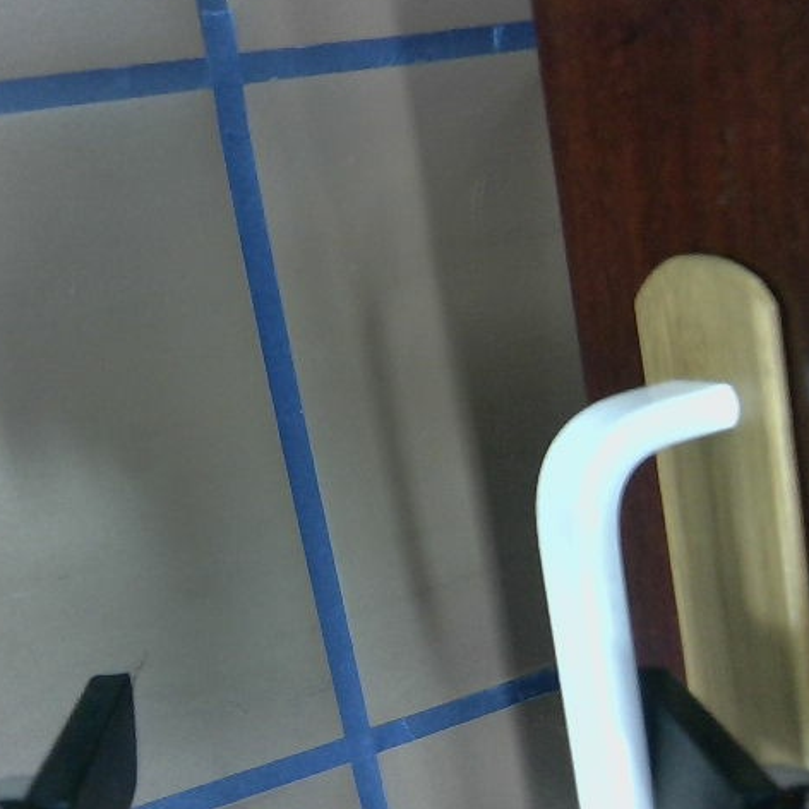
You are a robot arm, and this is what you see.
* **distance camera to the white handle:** 0.131 meters
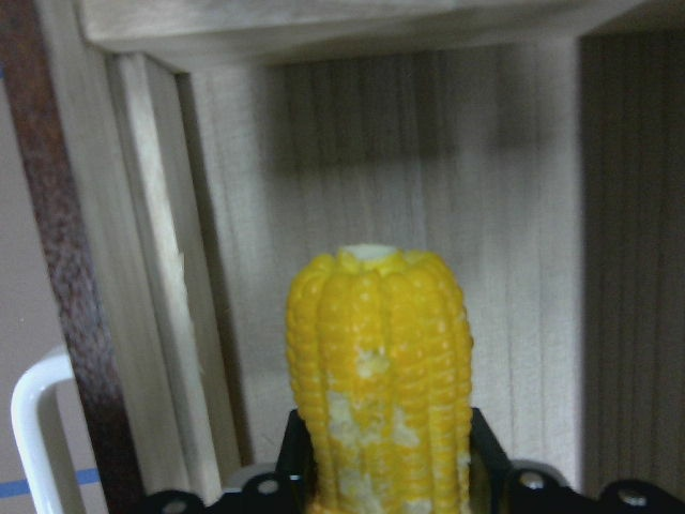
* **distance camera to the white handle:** 0.139 meters
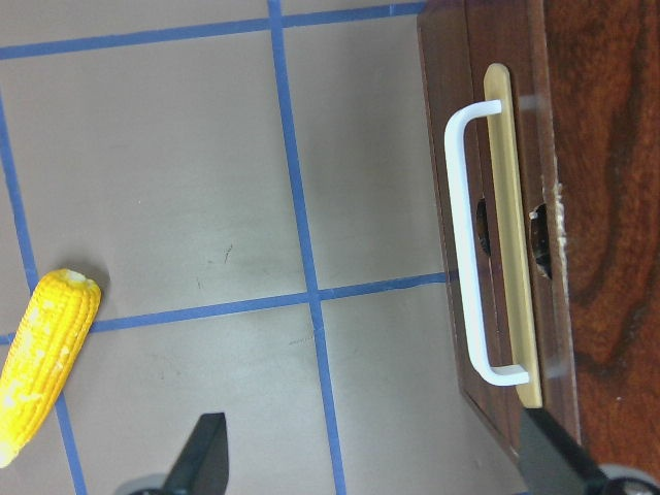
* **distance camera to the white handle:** 0.280 meters
